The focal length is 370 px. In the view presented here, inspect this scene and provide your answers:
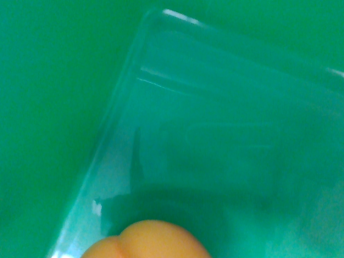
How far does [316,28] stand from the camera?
6.22 inches

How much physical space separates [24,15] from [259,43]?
11.0cm

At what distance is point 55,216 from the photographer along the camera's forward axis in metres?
0.176

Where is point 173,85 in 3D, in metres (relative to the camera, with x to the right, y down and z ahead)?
(0.001, -0.021, 0.182)

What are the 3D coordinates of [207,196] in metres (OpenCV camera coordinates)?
(0.017, 0.033, 0.180)

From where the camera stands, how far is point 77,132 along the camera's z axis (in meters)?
0.166

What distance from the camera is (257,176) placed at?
179 mm

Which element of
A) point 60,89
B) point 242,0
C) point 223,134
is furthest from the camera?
point 223,134

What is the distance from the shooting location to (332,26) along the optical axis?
153 mm

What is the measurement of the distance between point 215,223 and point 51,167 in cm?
8.1

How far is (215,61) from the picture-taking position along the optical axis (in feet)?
0.592

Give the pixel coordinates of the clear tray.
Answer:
[152,46]

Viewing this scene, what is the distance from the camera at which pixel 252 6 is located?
0.162 meters

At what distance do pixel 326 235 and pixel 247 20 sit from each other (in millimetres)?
106

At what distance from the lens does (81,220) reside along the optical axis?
18.3 cm

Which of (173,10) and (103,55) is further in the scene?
(173,10)

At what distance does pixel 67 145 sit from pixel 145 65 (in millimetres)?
54

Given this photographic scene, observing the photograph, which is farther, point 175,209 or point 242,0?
point 175,209
